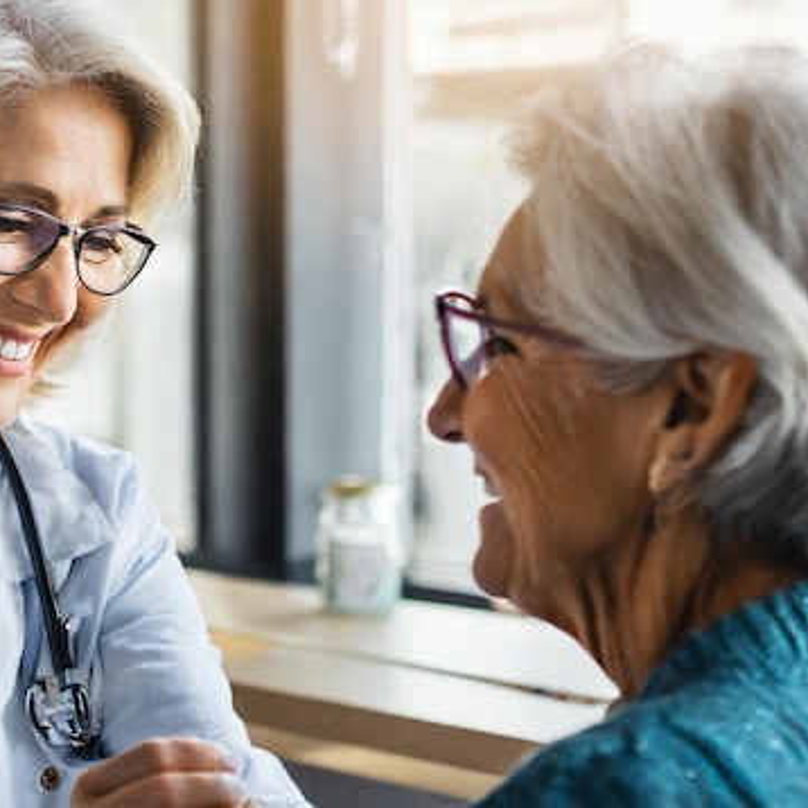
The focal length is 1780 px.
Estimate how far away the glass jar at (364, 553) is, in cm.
259.8
